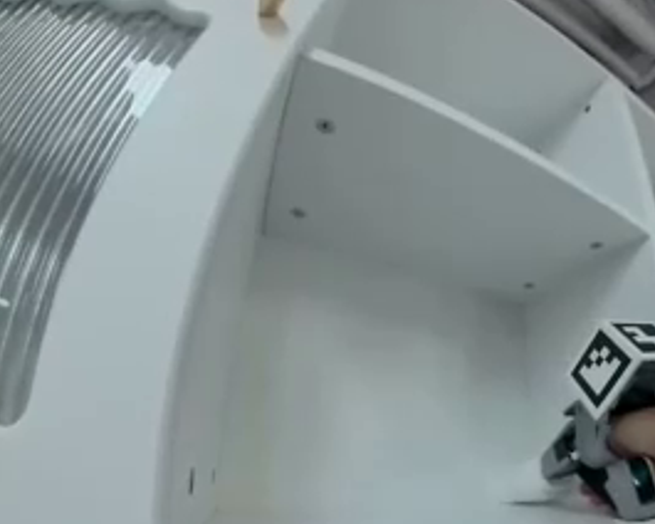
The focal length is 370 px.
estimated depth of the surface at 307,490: 14.0 in
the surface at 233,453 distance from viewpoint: 14.3 in
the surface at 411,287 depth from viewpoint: 19.3 in
